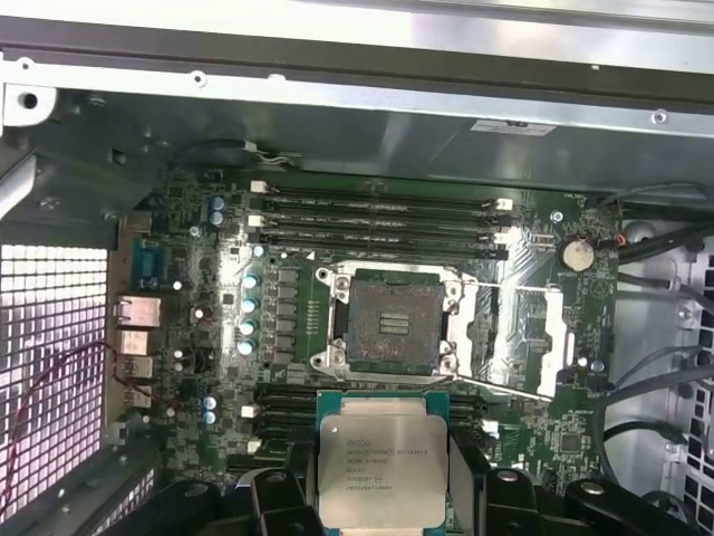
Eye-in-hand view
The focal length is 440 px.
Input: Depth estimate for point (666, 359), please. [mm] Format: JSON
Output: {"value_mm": 303}
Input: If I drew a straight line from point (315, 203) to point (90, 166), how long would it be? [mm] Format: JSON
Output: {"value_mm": 132}
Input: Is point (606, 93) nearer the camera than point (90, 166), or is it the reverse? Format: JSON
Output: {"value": "point (606, 93)"}
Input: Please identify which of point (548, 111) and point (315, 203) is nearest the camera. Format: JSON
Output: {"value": "point (548, 111)"}
